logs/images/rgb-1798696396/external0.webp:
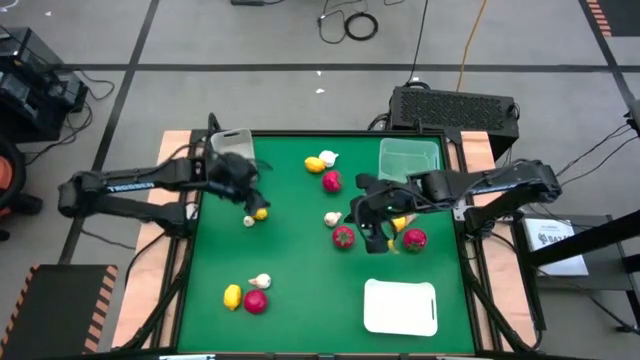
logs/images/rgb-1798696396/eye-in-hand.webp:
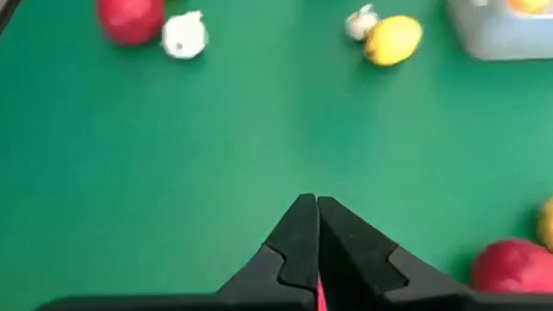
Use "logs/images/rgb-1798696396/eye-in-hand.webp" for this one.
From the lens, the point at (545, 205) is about 36.9 centimeters away.
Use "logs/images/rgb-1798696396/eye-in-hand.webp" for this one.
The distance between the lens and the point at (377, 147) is 39.6 centimeters.
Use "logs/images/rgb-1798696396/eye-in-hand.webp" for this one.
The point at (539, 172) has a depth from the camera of 40.2 centimeters.
